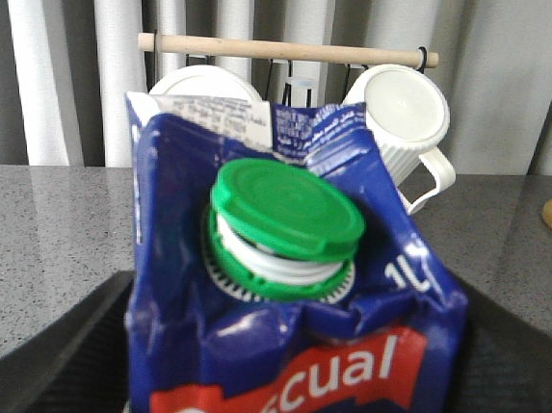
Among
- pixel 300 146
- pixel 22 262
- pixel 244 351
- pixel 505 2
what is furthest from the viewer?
pixel 505 2

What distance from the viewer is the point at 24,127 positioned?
55.3cm

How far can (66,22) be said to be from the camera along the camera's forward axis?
20.00 inches

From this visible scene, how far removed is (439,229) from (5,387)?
0.468 meters

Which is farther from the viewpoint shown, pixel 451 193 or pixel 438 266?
pixel 451 193

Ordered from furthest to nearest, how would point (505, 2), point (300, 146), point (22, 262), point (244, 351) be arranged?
point (505, 2)
point (22, 262)
point (300, 146)
point (244, 351)

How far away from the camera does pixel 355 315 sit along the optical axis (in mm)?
86

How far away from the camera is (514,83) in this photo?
58.0 centimetres

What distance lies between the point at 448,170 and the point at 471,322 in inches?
10.69

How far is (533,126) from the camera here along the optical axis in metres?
0.607

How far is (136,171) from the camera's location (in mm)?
106

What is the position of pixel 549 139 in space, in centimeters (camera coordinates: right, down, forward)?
(37.1, -9.2, 64.0)

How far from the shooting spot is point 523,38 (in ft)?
1.818

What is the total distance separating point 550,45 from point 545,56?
0.042 ft

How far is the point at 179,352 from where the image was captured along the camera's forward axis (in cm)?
7.5

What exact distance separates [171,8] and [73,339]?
467 mm

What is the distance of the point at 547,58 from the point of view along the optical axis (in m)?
0.560

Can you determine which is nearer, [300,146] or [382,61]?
[300,146]

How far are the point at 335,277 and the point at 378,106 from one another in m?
0.271

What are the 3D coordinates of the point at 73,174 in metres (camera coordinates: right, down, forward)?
(-0.226, -0.036, 0.537)

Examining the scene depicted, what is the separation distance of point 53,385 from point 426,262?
0.215 ft

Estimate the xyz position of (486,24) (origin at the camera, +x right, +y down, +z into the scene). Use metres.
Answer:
(0.253, -0.219, 0.561)

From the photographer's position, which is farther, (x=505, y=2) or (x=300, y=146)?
(x=505, y=2)
